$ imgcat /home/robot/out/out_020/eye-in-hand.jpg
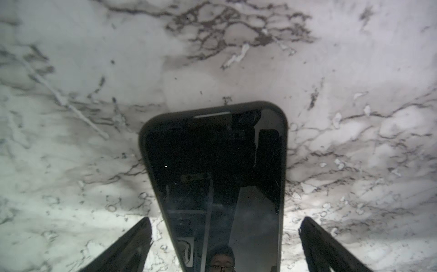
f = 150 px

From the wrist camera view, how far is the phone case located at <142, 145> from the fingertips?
approx. 6.5 cm
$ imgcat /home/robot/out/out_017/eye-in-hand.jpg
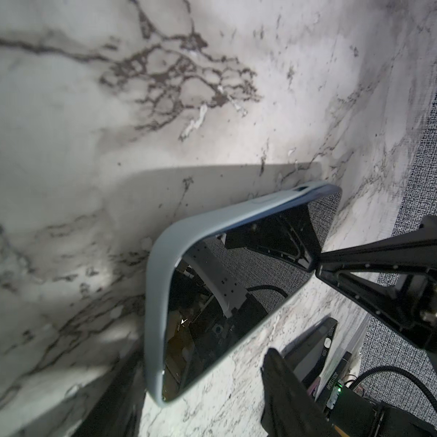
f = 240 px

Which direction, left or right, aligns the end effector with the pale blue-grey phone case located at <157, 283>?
left
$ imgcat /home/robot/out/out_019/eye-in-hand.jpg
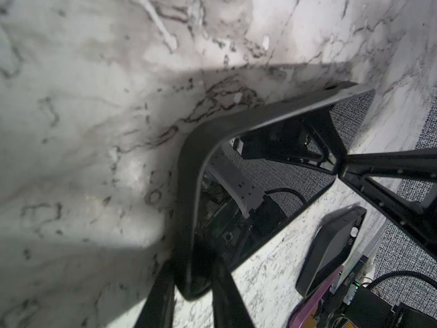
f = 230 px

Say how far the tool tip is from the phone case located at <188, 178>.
approx. 4.2 cm
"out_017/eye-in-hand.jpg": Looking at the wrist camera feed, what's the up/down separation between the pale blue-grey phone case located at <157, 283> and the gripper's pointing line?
3.8 cm up
